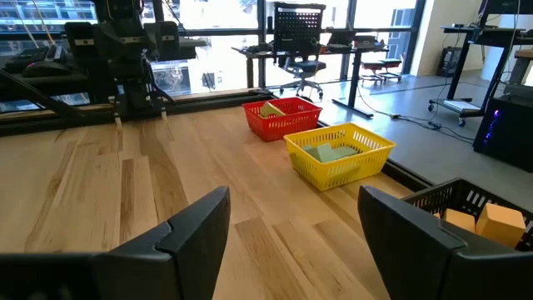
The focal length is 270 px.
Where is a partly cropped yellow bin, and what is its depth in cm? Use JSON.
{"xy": [331, 174], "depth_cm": 40.1}
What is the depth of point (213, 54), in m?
3.457
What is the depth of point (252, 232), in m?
0.336
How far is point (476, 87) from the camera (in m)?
4.197
